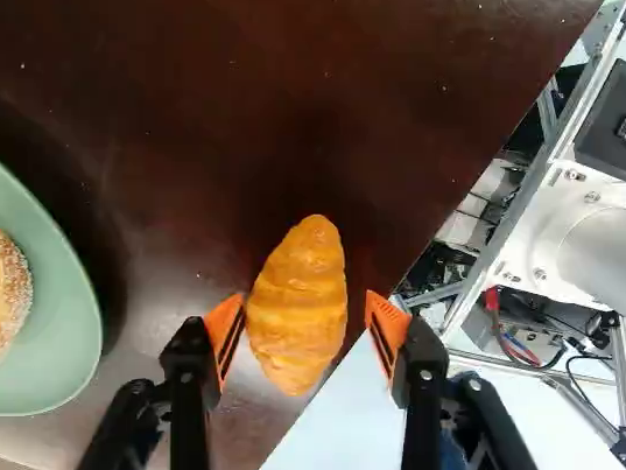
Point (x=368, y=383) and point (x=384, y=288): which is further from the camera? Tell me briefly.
Probably point (x=368, y=383).
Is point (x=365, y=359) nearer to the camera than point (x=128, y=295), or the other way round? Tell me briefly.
Point (x=128, y=295) is in front.
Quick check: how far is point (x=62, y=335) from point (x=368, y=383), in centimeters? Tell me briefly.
My estimate is 129.3 centimeters.
